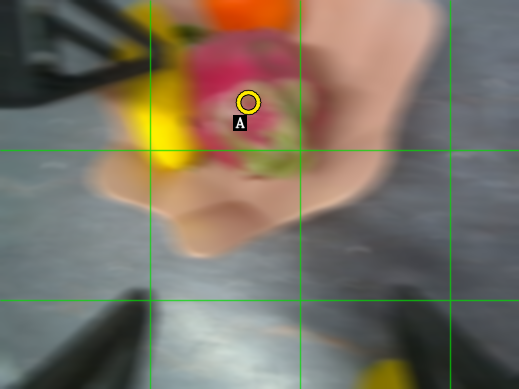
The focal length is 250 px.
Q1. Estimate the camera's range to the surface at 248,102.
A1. About 12.8 cm.

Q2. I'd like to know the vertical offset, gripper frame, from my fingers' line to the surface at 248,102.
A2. Shift 5.4 cm up to line up.

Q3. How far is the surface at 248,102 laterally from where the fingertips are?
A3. About 1.0 cm to the left.

